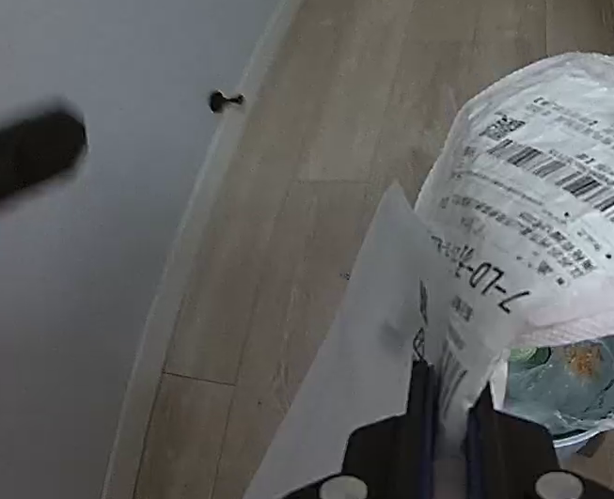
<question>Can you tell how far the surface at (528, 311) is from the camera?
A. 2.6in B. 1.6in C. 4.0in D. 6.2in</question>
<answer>C</answer>
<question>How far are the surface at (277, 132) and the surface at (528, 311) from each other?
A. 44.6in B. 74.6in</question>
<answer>A</answer>
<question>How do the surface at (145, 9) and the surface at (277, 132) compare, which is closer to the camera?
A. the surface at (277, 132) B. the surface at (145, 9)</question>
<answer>B</answer>
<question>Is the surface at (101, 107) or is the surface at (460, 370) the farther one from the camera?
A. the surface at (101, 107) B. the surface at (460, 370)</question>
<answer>A</answer>
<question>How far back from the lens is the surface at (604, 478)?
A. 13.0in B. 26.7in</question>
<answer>B</answer>
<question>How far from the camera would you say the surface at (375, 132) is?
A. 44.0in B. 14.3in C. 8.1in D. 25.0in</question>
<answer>A</answer>
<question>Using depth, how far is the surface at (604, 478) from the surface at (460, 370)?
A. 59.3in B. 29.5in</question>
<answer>B</answer>
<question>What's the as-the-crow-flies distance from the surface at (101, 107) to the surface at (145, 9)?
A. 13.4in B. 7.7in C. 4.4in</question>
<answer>B</answer>
